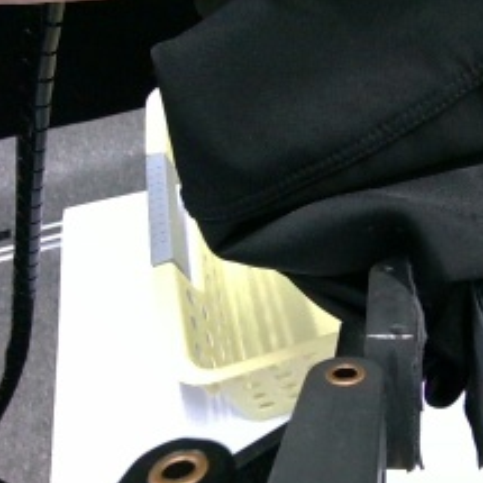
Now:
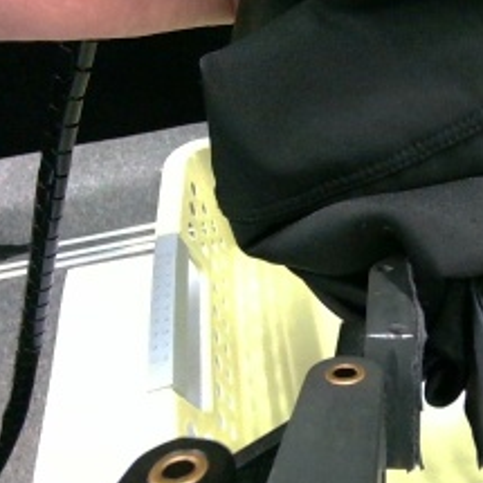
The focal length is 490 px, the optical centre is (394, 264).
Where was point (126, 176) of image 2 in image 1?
[96, 160]
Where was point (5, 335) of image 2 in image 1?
out of view
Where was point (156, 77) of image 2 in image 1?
[118, 59]
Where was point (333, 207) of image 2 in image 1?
moved
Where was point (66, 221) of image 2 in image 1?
[38, 208]
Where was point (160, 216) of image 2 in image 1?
[148, 142]
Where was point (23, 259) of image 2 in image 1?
out of view
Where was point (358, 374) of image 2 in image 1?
on the gripper
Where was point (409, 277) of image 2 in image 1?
on the gripper
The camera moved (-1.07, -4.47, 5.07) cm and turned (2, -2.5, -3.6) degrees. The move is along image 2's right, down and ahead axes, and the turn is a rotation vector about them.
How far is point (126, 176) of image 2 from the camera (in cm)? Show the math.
In image 1: (96, 160)
Lens distortion: small
Without the rotation = (96, 160) rotated by (-2, 2.5, 3.6) degrees = (133, 163)
Parallax in y = 163 - 176 = -13 px
Pixels from centre = 163 - 264 = -101 px
Depth = (focal length * move down - pixels from centre * move ahead) / parallax = (490 * (-4.47) - (-101) * 5.07) / (-13) = (-2190.3 - (-512.07)) / (-13) = -1678.23 / (-13) = 129.1 cm
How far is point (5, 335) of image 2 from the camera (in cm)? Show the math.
In image 1: out of view, so can't triangulate
Depth by eye ~ 101.8 cm
